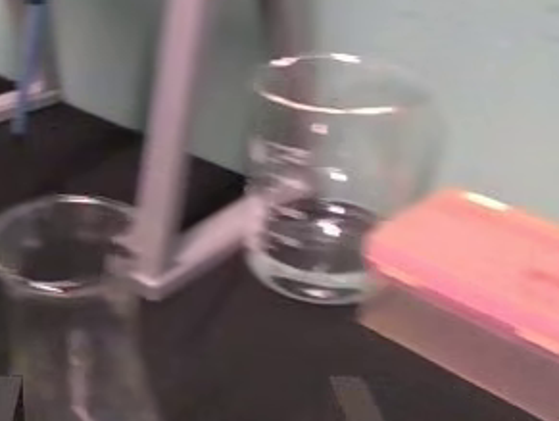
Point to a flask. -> (79, 400)
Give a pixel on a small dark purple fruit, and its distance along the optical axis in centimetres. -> Small dark purple fruit not found.
